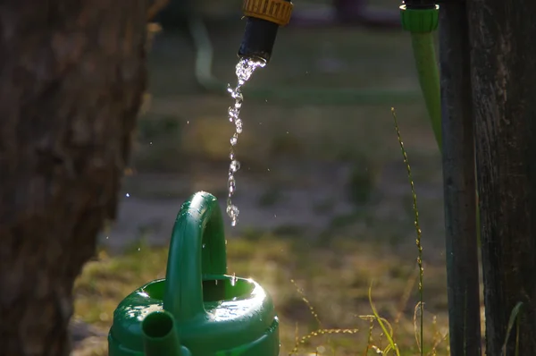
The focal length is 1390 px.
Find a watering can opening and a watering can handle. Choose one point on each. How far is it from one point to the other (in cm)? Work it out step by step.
Watering can opening: at (209, 289), depth ≈ 152.4 cm
Watering can handle: at (194, 255), depth ≈ 138.5 cm
Offset across the image ≈ 4.6 cm
Depth offset = 152.4 - 138.5 = 13.9 cm
Total distance = √(offset across the image² + depth offset²) = √(4.6² + 13.9²) = 14.6 cm
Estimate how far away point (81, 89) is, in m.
1.325
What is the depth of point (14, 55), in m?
1.293
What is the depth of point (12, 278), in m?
1.314
